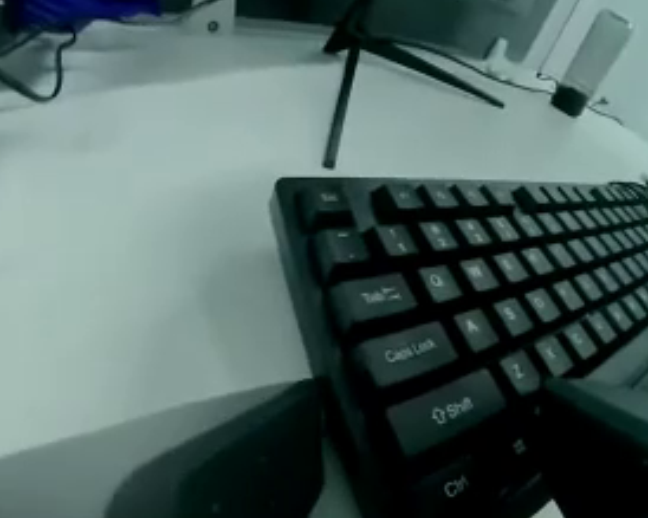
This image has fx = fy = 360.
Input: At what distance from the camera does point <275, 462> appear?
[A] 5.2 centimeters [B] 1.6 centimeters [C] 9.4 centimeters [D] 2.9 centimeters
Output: [C] 9.4 centimeters
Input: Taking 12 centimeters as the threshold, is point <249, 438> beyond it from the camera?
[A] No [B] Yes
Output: [A] No
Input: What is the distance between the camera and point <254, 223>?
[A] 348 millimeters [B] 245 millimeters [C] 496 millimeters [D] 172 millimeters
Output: [D] 172 millimeters
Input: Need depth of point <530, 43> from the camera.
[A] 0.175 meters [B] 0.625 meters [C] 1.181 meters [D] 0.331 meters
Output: [B] 0.625 meters
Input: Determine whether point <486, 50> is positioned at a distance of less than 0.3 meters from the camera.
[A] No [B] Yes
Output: [A] No
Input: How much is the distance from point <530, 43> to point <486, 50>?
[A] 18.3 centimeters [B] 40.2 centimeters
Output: [A] 18.3 centimeters
